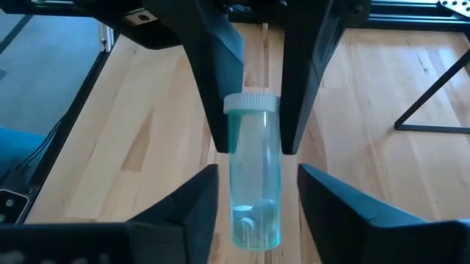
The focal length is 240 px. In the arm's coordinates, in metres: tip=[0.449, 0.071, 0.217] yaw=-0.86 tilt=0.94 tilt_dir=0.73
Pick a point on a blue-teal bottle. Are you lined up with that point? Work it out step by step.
Blue-teal bottle: at (250, 108)
Where the gripper would land if it went straight down: (262, 172)
Gap right in the image ≈ -0.005 m
Gap up in the image ≈ 0.017 m
Image right, in the arm's axes = (cos(yaw), sin(yaw)) = (cos(-0.86), sin(-0.86)) = (0.652, -0.758)
Image up, in the arm's axes = (-sin(yaw), cos(yaw)) = (0.758, 0.652)
Move = gap right × image right + gap up × image up = -0.005 × (0.652, -0.758) + 0.017 × (0.758, 0.652) = (0.010, 0.015) m
Goal = tip + move = (0.449, 0.071) + (0.010, 0.015) = (0.459, 0.086) m
Length of the move = √(0.010² + 0.015²) = 0.018 m
Lined up (within 0.02 m)? 0.018 < 0.02, so yes
